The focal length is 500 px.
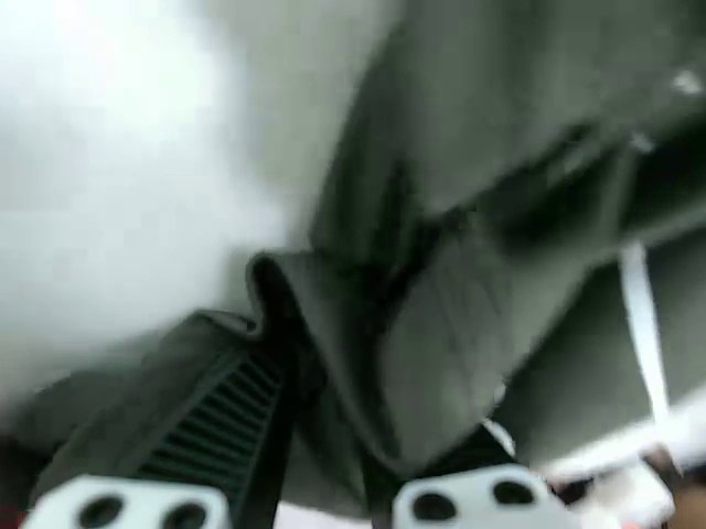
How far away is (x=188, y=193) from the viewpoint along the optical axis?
0.314 feet

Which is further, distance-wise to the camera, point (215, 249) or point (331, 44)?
point (215, 249)

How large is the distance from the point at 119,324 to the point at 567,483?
23.3cm

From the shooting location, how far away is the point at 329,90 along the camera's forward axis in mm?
89

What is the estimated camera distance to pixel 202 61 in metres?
0.081

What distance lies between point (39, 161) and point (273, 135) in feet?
0.131

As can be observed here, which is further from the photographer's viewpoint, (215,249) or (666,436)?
(666,436)

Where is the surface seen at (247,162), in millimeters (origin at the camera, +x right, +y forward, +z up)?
(-20, 94, 19)

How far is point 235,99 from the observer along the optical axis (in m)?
0.086

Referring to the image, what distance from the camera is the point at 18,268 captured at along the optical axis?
0.099m

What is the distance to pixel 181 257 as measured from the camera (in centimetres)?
10.5

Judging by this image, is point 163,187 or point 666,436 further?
point 666,436

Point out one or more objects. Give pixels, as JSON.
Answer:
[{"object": "dark shirt", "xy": [462, 320]}]

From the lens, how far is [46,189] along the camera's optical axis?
0.293 ft

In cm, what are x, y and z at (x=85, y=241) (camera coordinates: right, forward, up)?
(-5.3, 9.9, 0.5)

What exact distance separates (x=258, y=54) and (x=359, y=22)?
0.057 feet

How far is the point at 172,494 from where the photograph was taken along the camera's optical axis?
7.3 cm
